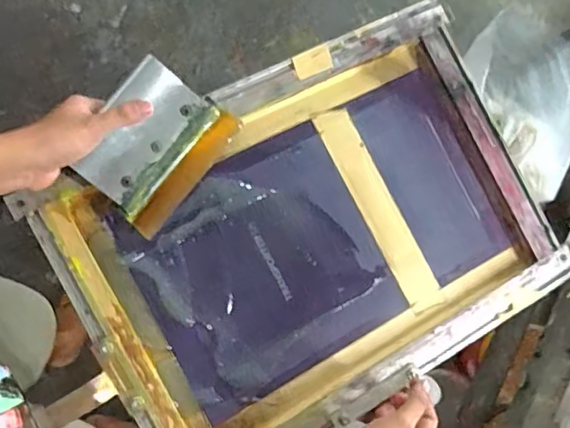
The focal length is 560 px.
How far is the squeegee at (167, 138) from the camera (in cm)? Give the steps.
Endpoints: (206, 97), (115, 205)
Physical size ≈ 14.8 cm
Size in pixels = √((206 − 115)² + (205 − 97)²) = 141 px
Depth = focal length × physical size / size in pixels = 560 × 14.8 / 141 = 58.8 cm
